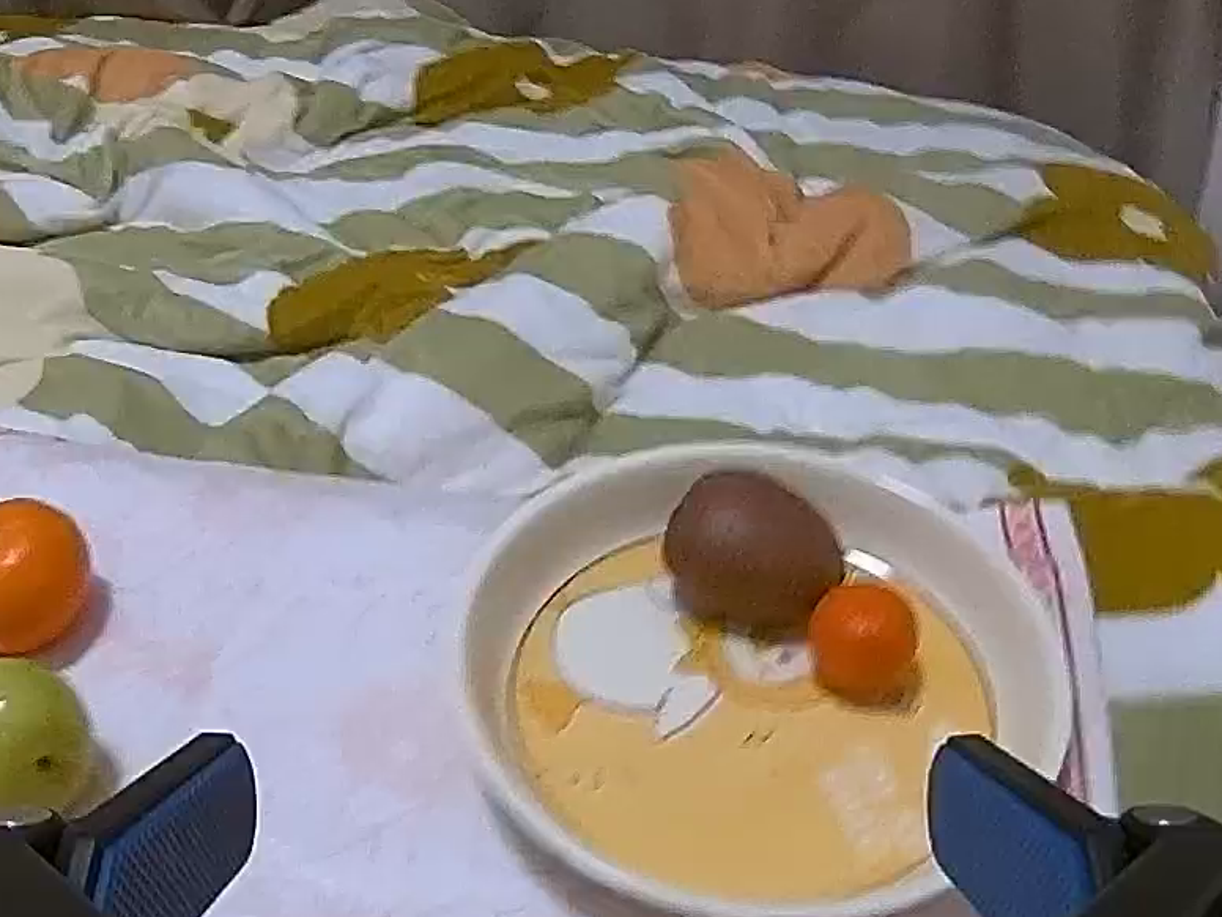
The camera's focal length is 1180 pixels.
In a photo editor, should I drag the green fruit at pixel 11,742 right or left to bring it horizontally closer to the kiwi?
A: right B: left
A: right
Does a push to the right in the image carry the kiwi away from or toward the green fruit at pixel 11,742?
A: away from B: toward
A: away from
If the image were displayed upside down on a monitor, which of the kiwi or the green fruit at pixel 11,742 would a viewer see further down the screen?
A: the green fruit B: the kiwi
B: the kiwi
